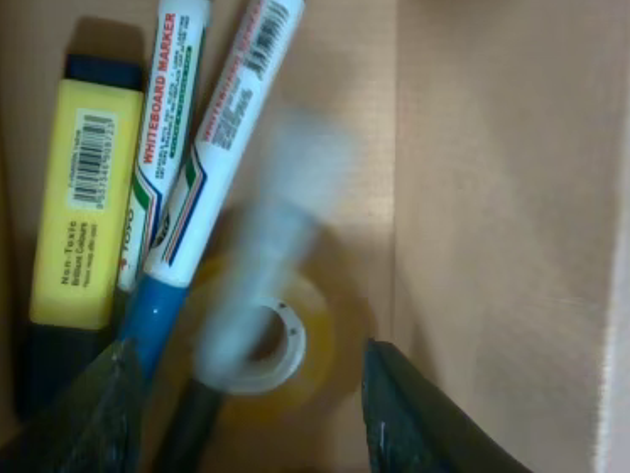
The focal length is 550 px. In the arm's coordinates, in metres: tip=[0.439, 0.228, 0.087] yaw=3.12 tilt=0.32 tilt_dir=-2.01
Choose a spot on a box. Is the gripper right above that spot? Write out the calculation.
Box: at (548, 48)
Spot straight below the gripper: (220, 233)
Offset right in the picture ≈ 0.061 m
Offset up in the picture ≈ 0.057 m
Picture right, in the arm's axes = (cos(yaw), sin(yaw)) = (cos(3.12), sin(3.12)) = (-1.000, 0.022)
Picture up, in the arm's axes = (-sin(yaw), cos(yaw)) = (-0.022, -1.000)
Move = offset right × picture right + offset up × picture up = 0.061 × (-1.000, 0.022) + 0.057 × (-0.022, -1.000) = (-0.062, -0.056) m
Target = tip + move = (0.439, 0.228) + (-0.062, -0.056) = (0.377, 0.172) m
Length of the move = √((-0.062)² + (-0.056)²) = 0.084 m
Lined up (within 0.02 m)? 0.084 ≥ 0.02, so no
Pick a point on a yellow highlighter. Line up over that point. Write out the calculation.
Yellow highlighter: at (100, 98)
Spot straight below the gripper: (220, 233)
Offset right in the picture ≈ -0.037 m
Offset up in the picture ≈ 0.045 m
Picture right, in the arm's axes = (cos(yaw), sin(yaw)) = (cos(3.12), sin(3.12)) = (-1.000, 0.022)
Picture up, in the arm's axes = (-sin(yaw), cos(yaw)) = (-0.022, -1.000)
Move = offset right × picture right + offset up × picture up = -0.037 × (-1.000, 0.022) + 0.045 × (-0.022, -1.000) = (0.036, -0.046) m
Target = tip + move = (0.439, 0.228) + (0.036, -0.046) = (0.475, 0.182) m
Length of the move = √(0.036² + (-0.046)²) = 0.058 m
Lined up already (within 0.02 m)? 0.058 ≥ 0.02, so no
